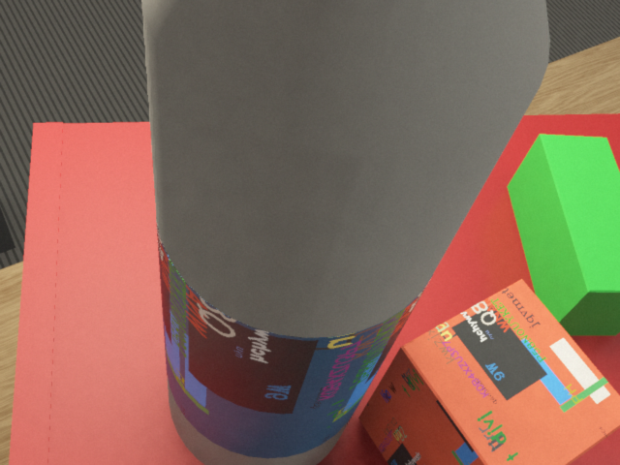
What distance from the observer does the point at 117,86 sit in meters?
2.243

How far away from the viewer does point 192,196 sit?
6.30 inches

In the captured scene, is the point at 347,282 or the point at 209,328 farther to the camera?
the point at 209,328

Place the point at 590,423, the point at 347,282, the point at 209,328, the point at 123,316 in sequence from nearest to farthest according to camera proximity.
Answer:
the point at 347,282 → the point at 209,328 → the point at 590,423 → the point at 123,316

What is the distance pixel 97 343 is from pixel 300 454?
0.119m

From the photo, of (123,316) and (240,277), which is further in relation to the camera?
(123,316)

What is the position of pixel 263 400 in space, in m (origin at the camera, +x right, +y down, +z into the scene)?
(-0.015, 0.055, 0.233)

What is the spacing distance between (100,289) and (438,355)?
180mm

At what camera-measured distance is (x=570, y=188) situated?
377 mm

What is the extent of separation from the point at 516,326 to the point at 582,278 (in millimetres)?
82

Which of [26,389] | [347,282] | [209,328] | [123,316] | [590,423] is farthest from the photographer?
[123,316]

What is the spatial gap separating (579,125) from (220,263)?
374 millimetres

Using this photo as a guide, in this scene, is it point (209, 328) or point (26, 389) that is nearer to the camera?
point (209, 328)

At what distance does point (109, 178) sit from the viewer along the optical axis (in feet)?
1.312

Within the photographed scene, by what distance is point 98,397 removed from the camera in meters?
0.331

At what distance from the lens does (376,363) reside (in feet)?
0.782

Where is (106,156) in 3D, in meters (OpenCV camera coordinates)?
(-0.117, -0.044, 0.408)

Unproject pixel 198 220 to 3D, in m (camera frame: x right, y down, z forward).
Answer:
(-0.026, -0.003, 0.166)

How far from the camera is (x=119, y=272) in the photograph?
14.51 inches

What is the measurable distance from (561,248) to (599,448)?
0.331ft

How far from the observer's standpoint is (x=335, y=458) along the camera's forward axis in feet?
1.087

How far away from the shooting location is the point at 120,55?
231.8 centimetres

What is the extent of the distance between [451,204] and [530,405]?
143mm
